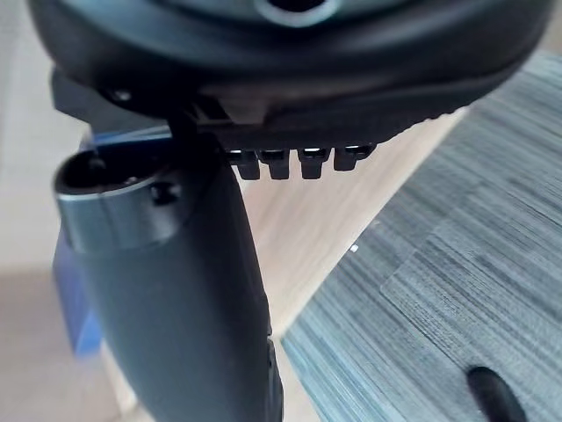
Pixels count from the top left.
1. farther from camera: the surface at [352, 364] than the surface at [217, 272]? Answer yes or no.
Yes
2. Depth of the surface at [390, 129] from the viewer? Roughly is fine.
About 7 centimetres
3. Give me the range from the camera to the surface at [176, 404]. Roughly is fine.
About 6 centimetres
